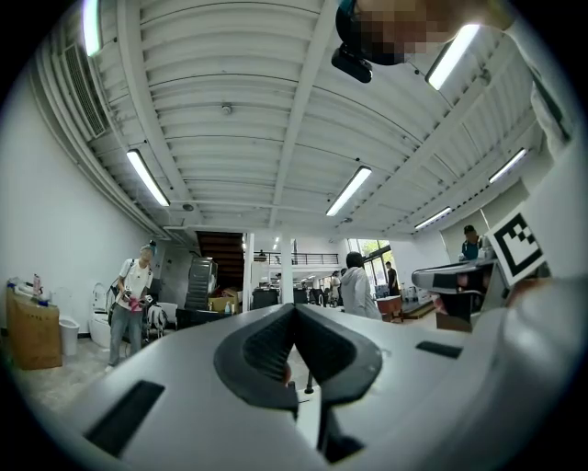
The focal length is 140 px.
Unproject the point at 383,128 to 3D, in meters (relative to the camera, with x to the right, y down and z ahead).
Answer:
(1.195, -1.408, 1.360)

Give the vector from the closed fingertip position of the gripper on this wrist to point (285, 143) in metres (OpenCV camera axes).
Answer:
(-0.098, -1.151, 1.380)

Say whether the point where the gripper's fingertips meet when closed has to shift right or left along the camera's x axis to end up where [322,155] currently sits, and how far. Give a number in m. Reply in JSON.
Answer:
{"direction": "right", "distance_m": 0.430}

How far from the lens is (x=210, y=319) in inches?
79.12

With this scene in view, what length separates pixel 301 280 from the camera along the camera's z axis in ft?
18.73

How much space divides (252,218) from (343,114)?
9.165ft

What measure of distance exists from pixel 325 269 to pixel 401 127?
201.80 inches

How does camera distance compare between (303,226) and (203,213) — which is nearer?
(203,213)

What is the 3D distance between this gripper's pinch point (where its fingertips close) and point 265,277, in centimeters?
514.0

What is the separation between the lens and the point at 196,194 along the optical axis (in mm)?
2354

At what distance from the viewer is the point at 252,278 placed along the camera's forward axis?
13.923 ft

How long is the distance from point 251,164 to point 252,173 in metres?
0.18

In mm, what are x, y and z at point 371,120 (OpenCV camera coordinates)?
(982, -1424, 1295)

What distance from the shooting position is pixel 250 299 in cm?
332.7

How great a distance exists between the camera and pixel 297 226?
371.1 centimetres

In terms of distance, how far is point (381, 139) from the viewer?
4.970 feet

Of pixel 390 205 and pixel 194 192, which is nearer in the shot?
pixel 194 192

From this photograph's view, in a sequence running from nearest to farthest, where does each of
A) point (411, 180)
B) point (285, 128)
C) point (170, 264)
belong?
point (285, 128) → point (411, 180) → point (170, 264)

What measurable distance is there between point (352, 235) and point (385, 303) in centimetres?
223.6

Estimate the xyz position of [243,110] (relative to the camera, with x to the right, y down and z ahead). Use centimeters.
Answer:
(-55.3, -138.6, 118.6)

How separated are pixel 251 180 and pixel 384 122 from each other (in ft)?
7.07

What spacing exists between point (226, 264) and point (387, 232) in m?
5.61

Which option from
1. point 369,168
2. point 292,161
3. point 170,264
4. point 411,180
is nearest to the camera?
point 369,168

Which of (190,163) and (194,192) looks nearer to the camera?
(190,163)

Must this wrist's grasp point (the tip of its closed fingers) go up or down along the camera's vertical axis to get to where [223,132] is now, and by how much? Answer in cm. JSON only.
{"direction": "up", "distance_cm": 133.0}

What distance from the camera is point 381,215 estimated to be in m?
3.50

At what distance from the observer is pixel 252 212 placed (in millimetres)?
3132
